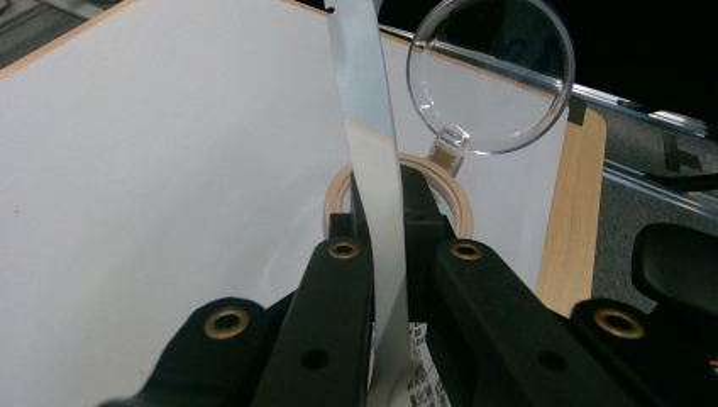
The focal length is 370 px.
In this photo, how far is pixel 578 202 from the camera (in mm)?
351

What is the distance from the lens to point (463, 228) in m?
0.192

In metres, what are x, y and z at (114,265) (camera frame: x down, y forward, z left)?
(0.043, 0.256, 0.171)

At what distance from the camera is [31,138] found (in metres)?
0.308

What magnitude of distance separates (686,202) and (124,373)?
1.526 meters

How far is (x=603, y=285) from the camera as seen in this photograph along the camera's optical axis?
987mm

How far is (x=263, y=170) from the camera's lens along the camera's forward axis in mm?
313

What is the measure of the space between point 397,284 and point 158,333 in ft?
0.705

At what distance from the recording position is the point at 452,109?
19.8 cm

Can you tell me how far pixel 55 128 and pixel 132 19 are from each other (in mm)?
170

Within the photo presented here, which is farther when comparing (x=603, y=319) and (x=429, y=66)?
(x=429, y=66)

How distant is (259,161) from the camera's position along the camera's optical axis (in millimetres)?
318

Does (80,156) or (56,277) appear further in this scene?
(80,156)

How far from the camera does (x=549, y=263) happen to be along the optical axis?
1.019ft

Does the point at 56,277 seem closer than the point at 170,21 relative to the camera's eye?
Yes

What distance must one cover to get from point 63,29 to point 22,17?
6.43 inches

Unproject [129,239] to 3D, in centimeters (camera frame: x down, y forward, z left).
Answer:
(2.6, 26.7, 16.8)
